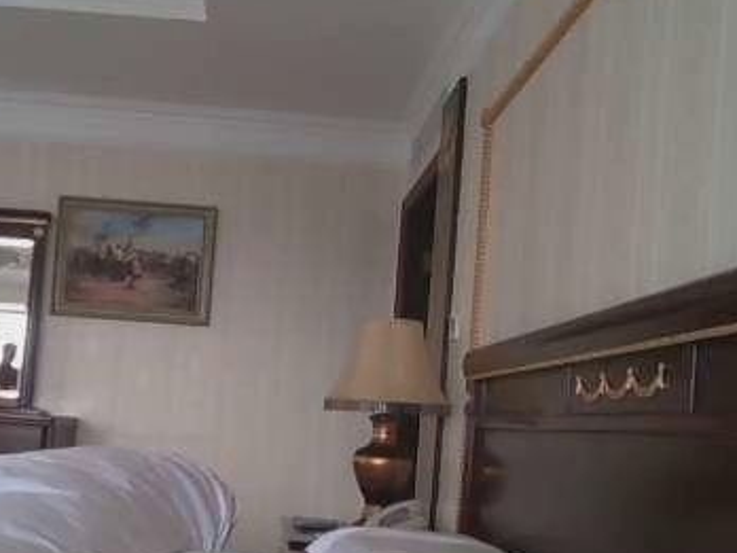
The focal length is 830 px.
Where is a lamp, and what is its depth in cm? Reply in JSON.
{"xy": [386, 380], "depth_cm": 277.9}
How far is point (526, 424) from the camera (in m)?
1.957
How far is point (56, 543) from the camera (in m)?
1.492
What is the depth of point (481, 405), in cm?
232.3
